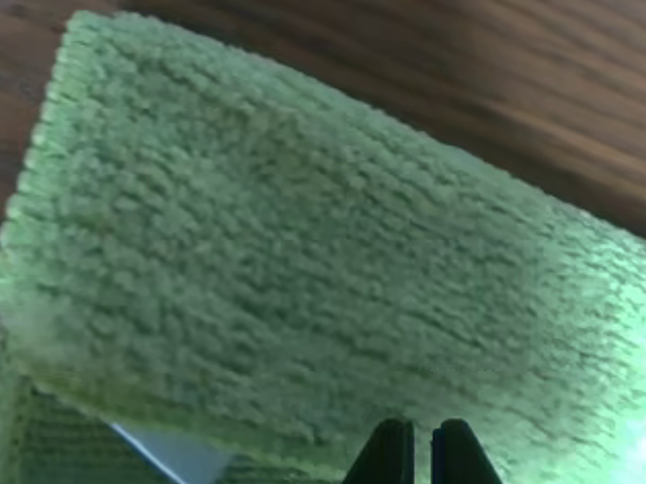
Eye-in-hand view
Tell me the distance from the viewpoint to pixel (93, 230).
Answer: 3.4 inches.
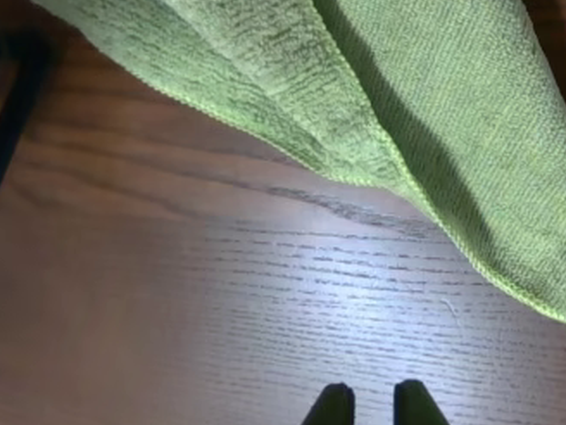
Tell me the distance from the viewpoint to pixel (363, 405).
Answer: 10.8 inches.
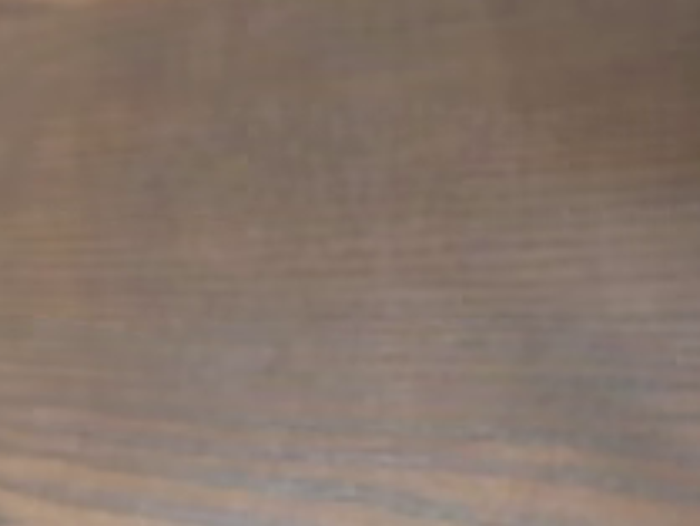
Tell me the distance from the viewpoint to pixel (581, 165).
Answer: 12.2 inches.
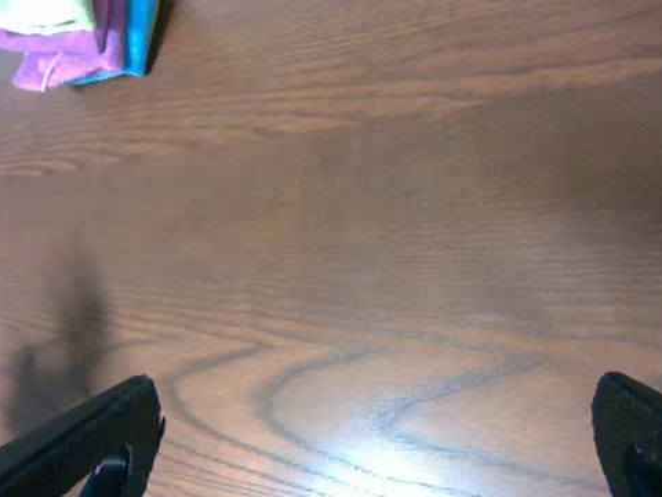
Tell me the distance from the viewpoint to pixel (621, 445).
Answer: 3.0 inches.
